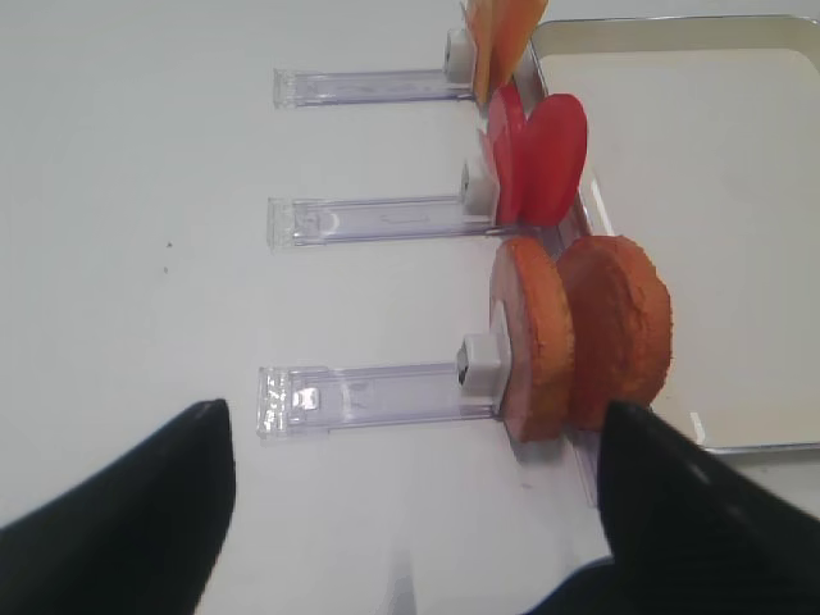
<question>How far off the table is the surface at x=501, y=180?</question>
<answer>Its height is 4.2 cm.</answer>
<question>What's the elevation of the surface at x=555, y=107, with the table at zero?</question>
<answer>It's 8.0 cm up.</answer>
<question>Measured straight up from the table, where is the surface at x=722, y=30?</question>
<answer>Its height is 1.8 cm.</answer>
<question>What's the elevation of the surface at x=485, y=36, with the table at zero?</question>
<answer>Its height is 5.1 cm.</answer>
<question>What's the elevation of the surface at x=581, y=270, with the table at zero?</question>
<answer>It's 7.2 cm up.</answer>
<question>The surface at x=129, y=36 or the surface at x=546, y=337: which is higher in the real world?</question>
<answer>It's the surface at x=546, y=337.</answer>
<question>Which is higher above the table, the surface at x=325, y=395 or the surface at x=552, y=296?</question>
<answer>The surface at x=552, y=296 is higher.</answer>
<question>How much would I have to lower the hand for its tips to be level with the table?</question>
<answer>The tips are 19.8 cm up.</answer>
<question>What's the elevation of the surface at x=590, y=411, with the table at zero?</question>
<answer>It's 4.5 cm up.</answer>
